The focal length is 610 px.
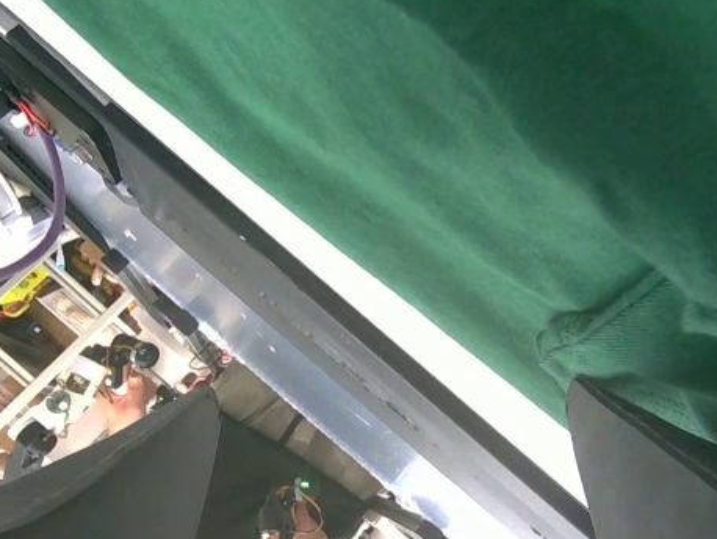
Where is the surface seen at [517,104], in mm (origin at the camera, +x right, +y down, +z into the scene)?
(25, -25, 95)

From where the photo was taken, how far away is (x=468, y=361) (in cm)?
22.7

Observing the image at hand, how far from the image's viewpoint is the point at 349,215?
0.18 metres

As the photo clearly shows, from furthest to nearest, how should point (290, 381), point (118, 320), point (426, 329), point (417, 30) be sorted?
point (118, 320), point (290, 381), point (426, 329), point (417, 30)

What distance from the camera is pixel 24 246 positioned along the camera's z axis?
75.6 centimetres

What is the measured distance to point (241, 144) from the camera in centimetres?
19.2

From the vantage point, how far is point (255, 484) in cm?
104.0

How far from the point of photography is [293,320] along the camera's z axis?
37.9cm

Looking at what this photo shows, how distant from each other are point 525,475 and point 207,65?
0.805 feet

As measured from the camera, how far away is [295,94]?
152mm

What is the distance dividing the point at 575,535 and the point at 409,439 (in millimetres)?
125

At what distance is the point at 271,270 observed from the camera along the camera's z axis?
12.97 inches

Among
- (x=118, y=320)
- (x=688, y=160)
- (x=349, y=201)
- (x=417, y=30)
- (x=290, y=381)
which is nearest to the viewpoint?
(x=688, y=160)

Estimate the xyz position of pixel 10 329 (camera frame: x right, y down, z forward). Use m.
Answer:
(-1.313, 0.231, 2.354)

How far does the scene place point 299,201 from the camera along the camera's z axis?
0.19 metres

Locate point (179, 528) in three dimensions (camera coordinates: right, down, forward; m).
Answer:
(-0.034, 0.049, 0.115)

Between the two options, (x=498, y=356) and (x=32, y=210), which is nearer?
(x=498, y=356)

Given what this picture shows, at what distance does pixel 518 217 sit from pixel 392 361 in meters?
0.20

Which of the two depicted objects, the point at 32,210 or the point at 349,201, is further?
the point at 32,210

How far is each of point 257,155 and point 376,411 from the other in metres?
0.26

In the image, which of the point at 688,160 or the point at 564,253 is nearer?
the point at 688,160

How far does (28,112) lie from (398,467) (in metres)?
0.41

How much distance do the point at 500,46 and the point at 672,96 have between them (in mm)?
26
